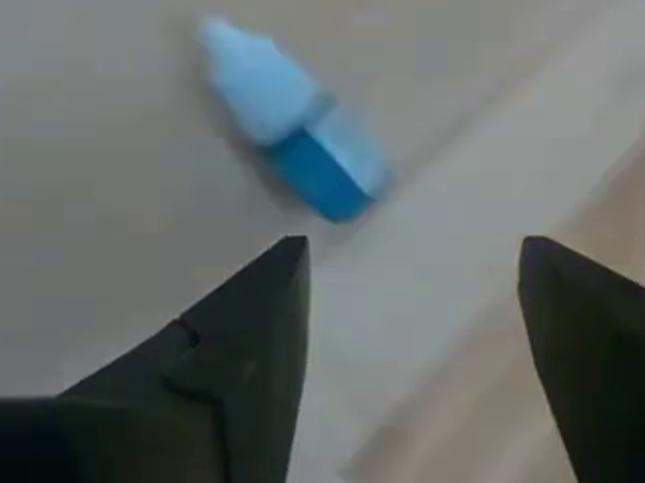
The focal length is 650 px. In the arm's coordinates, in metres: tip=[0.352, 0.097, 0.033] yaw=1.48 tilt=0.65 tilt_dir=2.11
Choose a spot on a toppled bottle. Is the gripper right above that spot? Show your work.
Toppled bottle: at (294, 142)
Where the gripper would land: (295, 231)
Offset right in the image ~ -0.006 m
Offset up in the image ~ 0.021 m
Image right, in the arm's axes = (cos(yaw), sin(yaw)) = (cos(1.48), sin(1.48)) = (0.091, 0.996)
Image up, in the arm's axes = (-sin(yaw), cos(yaw)) = (-0.996, 0.091)
Move = offset right * image right + offset up * image up = -0.006 * (0.091, 0.996) + 0.021 * (-0.996, 0.091) = (-0.021, -0.004) m
Goal = tip + move = (0.352, 0.097) + (-0.021, -0.004) = (0.331, 0.093) m
Length of the move = sqrt((-0.021)**2 + (-0.004)**2) = 0.021 m
Lined up (within 0.02 m)? 0.021 >= 0.02, so no
